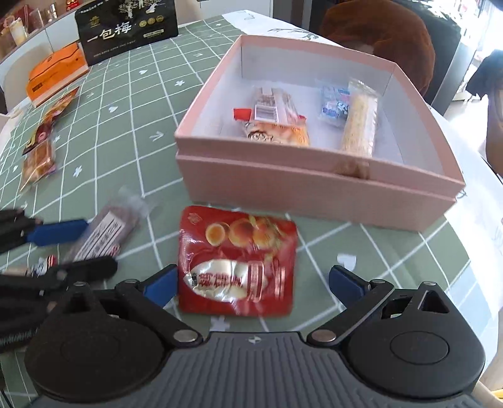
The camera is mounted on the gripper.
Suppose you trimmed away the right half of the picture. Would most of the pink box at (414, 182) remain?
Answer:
no
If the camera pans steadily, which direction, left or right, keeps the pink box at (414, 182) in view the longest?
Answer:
right
